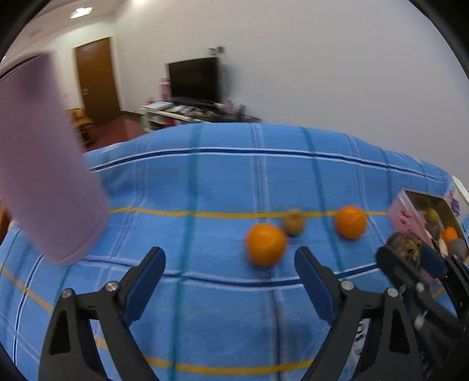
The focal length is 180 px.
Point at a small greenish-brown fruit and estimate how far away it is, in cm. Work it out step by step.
Location: (294, 222)
Edge pixels: (292, 236), (294, 209)
Size in pixels = sqrt((294 - 292)**2 + (236 - 209)**2) = 27 px
Physical size ~ 2.8 cm
Depth = focal length * physical size / size in pixels = 180 * 2.8 / 27 = 18.7 cm
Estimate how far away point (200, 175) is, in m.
0.21
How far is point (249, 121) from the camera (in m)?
1.33
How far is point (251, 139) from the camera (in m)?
0.22
